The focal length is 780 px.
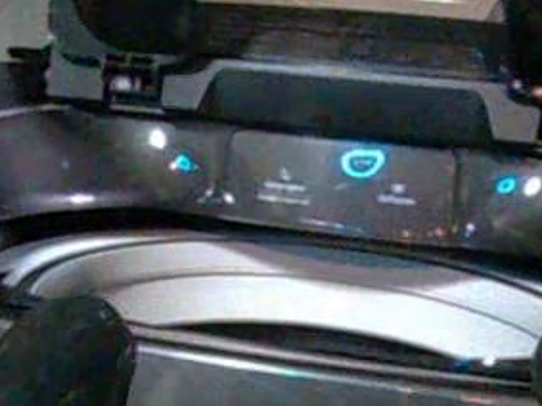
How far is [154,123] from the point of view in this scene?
0.629m

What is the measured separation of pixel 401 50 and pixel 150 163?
0.214 meters

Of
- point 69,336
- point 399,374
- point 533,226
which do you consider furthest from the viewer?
point 533,226

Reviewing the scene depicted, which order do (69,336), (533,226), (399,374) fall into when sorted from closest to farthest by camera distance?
(69,336) < (399,374) < (533,226)

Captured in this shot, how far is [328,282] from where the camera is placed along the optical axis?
643 mm

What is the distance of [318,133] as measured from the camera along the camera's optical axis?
0.609 metres

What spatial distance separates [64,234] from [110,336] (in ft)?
1.765

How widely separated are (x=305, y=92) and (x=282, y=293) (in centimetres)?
16.9

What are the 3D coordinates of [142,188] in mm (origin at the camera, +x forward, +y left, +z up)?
(630, 103, 11)

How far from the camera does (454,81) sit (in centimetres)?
57.9

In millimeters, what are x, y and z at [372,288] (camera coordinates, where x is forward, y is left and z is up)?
(634, -83, -70)

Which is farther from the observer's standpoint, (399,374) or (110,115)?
(110,115)

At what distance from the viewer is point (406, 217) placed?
1.967ft

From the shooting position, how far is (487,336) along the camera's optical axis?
1.964 feet

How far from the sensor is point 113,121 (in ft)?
2.047

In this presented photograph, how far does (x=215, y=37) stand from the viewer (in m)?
0.625

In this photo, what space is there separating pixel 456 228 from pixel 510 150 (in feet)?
0.226

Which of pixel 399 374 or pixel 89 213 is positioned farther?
pixel 89 213

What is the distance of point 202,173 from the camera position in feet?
2.075

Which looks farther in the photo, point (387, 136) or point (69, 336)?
point (387, 136)

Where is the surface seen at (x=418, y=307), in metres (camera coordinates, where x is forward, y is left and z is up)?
(0.624, -0.120, -0.085)

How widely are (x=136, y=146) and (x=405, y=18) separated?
22.9 centimetres

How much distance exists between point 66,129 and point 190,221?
4.89 inches
